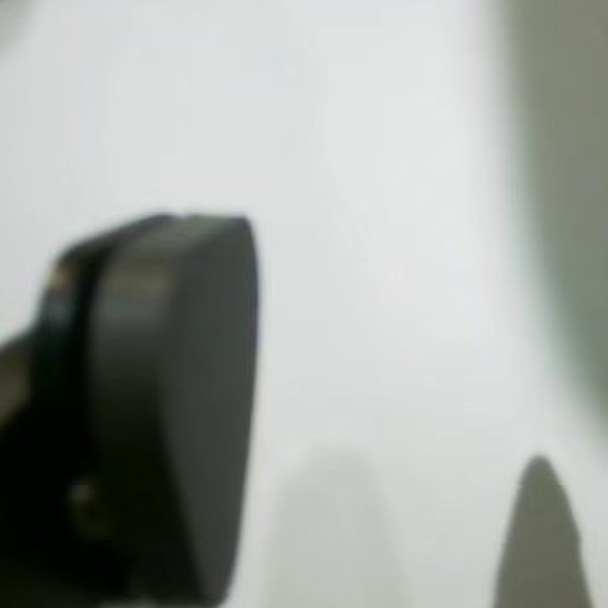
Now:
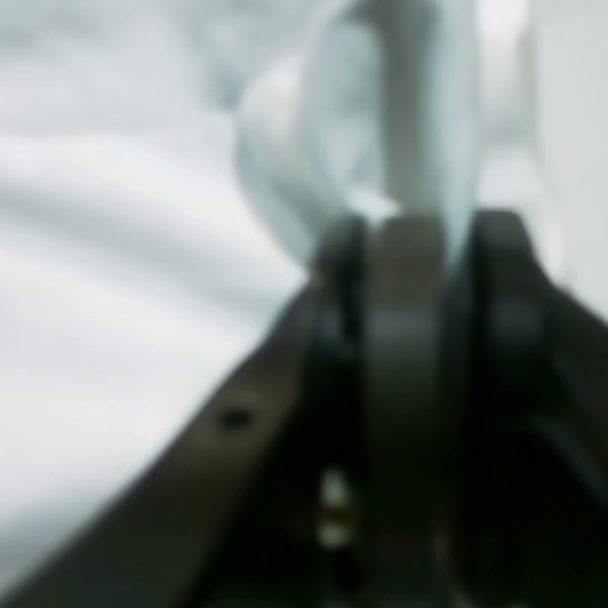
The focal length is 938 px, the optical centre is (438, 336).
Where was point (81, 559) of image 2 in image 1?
on the gripper
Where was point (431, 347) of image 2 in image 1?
moved
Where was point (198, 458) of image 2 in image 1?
on the gripper
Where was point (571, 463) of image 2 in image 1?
on the gripper
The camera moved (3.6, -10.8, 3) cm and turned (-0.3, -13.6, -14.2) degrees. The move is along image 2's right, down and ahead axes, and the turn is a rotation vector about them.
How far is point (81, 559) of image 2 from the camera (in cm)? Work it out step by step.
In image 1: it moves with the camera, so can't triangulate
Depth ≈ 6.8 cm
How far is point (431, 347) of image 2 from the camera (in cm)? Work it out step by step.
In image 1: it moved, so can't triangulate
Depth ≈ 9.3 cm
